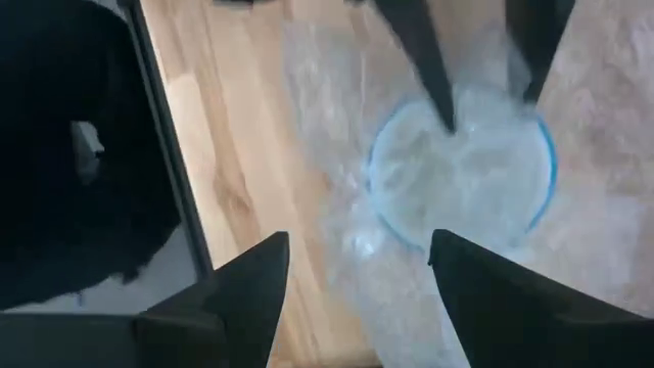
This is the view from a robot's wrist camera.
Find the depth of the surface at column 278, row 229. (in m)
Approx. 0.283 m.
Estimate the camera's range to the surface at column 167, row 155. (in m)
Approx. 0.312 m.
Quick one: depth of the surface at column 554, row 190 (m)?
Approx. 0.230 m.
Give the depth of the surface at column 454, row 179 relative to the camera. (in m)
Approx. 0.245 m.
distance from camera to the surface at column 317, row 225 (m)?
Approx. 0.275 m.
